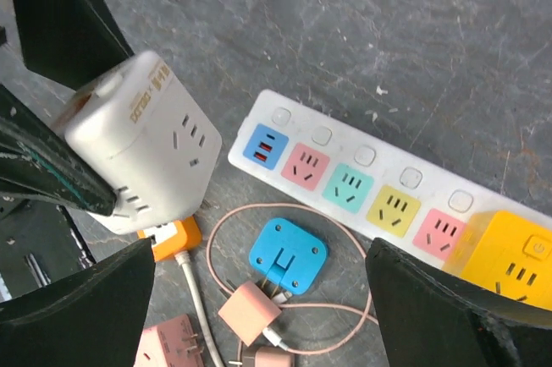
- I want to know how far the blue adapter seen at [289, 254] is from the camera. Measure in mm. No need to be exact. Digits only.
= 338
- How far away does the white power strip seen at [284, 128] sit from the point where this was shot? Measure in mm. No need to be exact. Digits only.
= 334
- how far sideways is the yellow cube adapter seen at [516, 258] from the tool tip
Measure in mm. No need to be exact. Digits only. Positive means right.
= +158
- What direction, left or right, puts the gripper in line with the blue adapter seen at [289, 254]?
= right
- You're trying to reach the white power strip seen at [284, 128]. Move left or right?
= right
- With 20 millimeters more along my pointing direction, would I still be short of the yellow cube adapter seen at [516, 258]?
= Yep.
